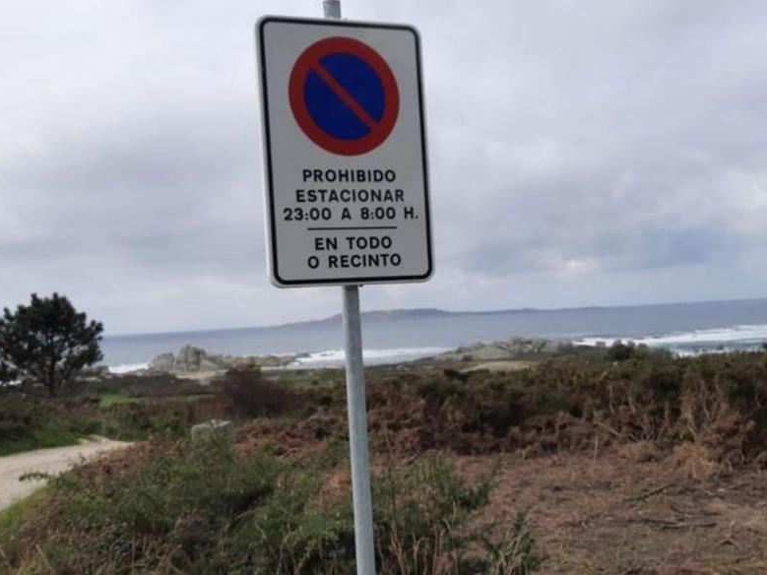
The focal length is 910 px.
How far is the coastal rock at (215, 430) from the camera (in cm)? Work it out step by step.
Edge pixels: (189, 431), (235, 432)
Physical size ≈ 33.9 cm
Apparent size = √((235 − 189)² + (432 − 431)²) = 46 px
Depth = focal length × physical size ÷ apparent size = 910 × 33.9 ÷ 46 = 670.6 cm
